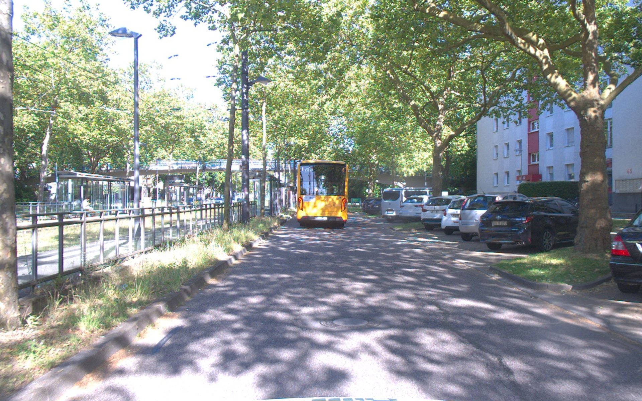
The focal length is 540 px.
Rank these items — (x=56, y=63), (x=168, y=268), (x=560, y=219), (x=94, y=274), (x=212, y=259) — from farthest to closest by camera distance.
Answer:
(x=56, y=63) > (x=560, y=219) > (x=212, y=259) > (x=168, y=268) > (x=94, y=274)

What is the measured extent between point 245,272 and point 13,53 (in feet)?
20.4

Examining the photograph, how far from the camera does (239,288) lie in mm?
8883

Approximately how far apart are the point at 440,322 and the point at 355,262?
6072 mm

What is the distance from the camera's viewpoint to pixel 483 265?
1179 cm

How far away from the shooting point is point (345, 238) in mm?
19697

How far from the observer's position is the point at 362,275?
10.6 meters

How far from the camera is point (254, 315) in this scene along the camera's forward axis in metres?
6.93

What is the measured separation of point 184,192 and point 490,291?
5698 cm

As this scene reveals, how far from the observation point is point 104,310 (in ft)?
19.9

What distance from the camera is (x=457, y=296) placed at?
8291 mm

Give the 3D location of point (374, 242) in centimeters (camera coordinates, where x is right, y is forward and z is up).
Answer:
(163, 1833, -146)

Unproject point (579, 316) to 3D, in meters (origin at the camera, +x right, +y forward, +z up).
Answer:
(3.27, 6.96, -1.47)

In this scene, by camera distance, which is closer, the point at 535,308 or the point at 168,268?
the point at 535,308

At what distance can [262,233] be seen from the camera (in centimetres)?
1984

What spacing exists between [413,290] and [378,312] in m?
2.01

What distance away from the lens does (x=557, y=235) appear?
48.6 ft

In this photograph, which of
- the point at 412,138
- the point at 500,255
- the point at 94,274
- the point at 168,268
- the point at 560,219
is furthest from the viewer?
the point at 412,138

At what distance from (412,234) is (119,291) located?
15.9 metres

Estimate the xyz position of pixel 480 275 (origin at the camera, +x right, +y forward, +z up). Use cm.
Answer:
(303, 1061, -147)

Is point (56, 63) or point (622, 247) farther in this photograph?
point (56, 63)

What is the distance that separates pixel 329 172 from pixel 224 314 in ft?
64.1
